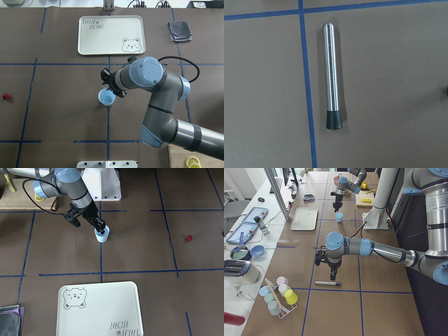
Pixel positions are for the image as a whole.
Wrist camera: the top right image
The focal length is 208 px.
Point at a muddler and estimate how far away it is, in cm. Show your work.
Location: (332, 79)
Opposite edges: (330, 22), (334, 129)
Size in the image = sqrt((334 - 330)**2 + (129 - 22)**2) = 107 px
Physical size ~ 20.6 cm
Distance = focal length * physical size / size in the image = 208 * 20.6 / 107 = 40.0 cm
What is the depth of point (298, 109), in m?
0.420
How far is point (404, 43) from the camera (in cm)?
42.2
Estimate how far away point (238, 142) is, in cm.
41.9
